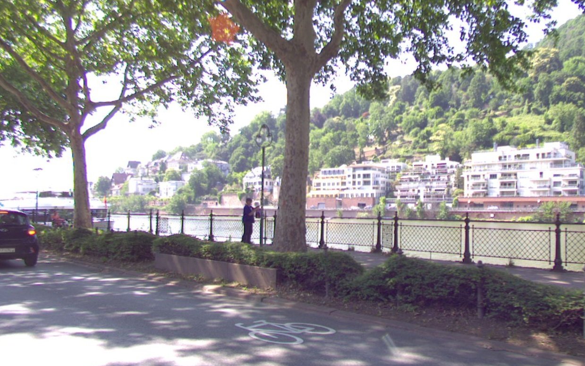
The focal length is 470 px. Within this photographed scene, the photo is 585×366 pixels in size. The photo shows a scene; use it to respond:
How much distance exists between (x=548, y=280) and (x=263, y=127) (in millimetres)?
9130

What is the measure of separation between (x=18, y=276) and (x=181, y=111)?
19606 mm

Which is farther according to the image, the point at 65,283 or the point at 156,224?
the point at 156,224

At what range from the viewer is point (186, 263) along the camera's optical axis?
10645 millimetres

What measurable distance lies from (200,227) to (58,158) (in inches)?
1073

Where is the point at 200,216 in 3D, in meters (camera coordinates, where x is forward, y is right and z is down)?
(21.04, -3.92, 1.43)

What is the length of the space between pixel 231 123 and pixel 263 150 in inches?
521

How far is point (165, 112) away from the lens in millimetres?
29427

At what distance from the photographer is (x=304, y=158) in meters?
11.5

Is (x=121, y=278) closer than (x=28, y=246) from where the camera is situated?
Yes

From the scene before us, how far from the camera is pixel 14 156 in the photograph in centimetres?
4786

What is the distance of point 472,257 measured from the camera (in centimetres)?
1175

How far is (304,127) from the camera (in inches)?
451

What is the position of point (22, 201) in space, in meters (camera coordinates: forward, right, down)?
(68.56, -36.25, 2.48)

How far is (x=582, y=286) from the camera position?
8.10 m

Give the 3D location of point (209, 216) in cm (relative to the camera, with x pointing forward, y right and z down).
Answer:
(2064, -349, 139)

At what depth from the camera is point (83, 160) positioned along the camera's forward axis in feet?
71.3

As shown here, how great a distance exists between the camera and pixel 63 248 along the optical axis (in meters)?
16.2

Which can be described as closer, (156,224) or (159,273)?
(159,273)

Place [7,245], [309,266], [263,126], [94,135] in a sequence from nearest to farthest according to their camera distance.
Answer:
[309,266], [7,245], [263,126], [94,135]

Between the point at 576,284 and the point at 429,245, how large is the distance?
459 cm

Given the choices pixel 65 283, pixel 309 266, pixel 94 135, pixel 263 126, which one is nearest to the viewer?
pixel 309 266

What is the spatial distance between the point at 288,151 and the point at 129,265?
498cm
